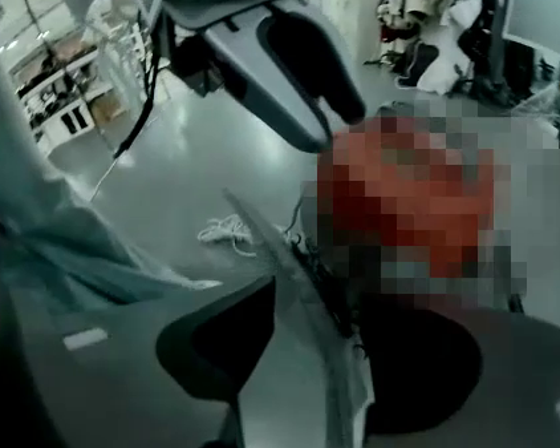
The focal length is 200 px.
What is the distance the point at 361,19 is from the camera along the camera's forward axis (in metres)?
1.671

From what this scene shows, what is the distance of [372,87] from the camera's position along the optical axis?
1.344m

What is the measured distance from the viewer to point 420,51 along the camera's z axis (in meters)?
1.028

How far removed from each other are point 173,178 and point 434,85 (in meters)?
2.071

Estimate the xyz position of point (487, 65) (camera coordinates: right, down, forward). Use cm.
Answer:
(160.1, -116.2, 72.6)

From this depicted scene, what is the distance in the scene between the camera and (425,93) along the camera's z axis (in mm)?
1143

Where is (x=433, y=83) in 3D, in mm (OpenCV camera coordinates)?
(1274, -1146, 1103)

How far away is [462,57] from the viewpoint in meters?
0.856

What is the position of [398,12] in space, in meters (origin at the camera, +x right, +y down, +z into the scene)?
(1.090, -2.014, 1.042)

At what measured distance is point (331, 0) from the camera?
1799 millimetres

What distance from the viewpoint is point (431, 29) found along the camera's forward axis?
90.7 centimetres

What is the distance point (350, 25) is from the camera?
6.103 feet

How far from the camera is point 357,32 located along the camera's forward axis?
6.072 ft

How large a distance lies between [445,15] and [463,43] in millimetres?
314
